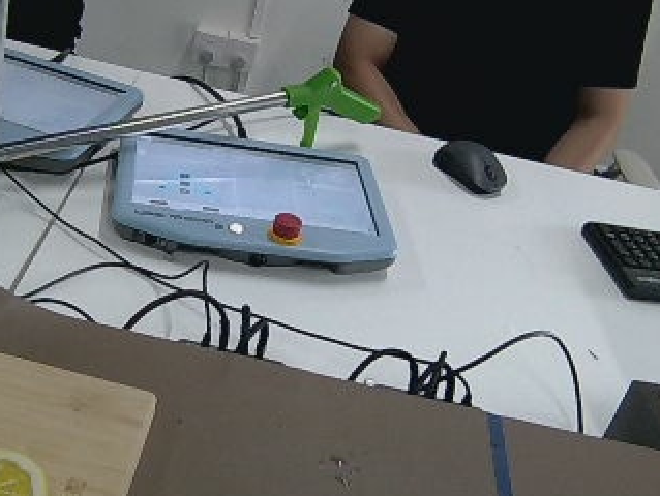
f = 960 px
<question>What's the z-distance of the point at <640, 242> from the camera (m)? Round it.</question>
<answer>about 1.18 metres</answer>
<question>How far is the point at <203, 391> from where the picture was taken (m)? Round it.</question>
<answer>about 0.64 metres</answer>
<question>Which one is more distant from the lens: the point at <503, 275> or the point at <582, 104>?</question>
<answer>the point at <582, 104></answer>
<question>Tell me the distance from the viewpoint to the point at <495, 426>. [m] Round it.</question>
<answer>about 0.68 metres</answer>
